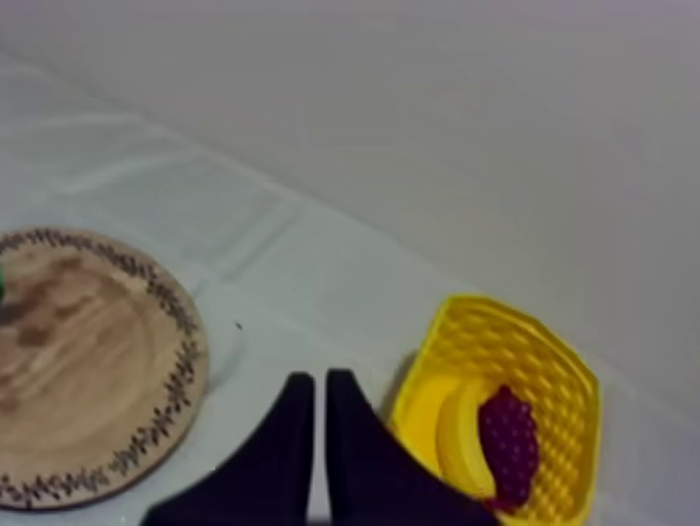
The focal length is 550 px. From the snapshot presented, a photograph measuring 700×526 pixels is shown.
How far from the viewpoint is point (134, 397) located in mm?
419

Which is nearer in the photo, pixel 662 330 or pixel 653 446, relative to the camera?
pixel 653 446

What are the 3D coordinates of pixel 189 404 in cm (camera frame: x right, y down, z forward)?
(-13.2, 11.7, 42.5)

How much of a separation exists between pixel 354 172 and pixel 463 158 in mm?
139

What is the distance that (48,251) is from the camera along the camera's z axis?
495 mm

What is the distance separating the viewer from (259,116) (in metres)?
0.68

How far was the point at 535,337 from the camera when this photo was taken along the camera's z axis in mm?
496

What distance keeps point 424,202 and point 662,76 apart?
323 millimetres

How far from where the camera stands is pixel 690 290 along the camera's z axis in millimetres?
577

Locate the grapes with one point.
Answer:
(503,438)

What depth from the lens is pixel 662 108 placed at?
499 millimetres

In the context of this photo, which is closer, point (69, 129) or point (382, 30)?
point (382, 30)

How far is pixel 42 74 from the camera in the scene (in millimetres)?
746

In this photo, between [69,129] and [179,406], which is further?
[69,129]

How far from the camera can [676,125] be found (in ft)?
1.64

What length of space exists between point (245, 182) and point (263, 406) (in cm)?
32.9

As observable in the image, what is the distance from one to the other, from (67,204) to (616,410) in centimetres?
69.3

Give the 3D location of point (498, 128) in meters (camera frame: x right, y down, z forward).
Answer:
(0.166, -0.151, 0.582)

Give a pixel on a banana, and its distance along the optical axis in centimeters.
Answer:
(451,438), 46.5 centimeters
